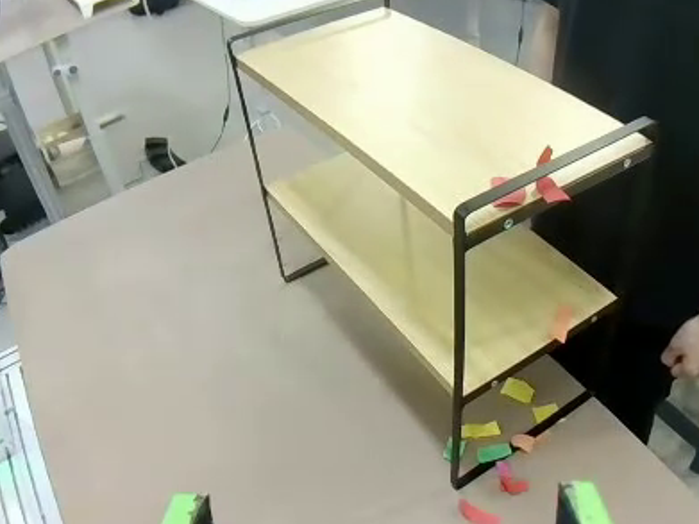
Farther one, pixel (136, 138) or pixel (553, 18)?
pixel (136, 138)
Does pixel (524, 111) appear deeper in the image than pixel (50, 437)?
no
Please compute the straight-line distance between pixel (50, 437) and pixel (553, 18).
about 0.842 m
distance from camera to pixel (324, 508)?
about 0.645 m
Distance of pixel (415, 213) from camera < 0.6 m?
no
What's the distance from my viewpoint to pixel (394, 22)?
about 0.708 m
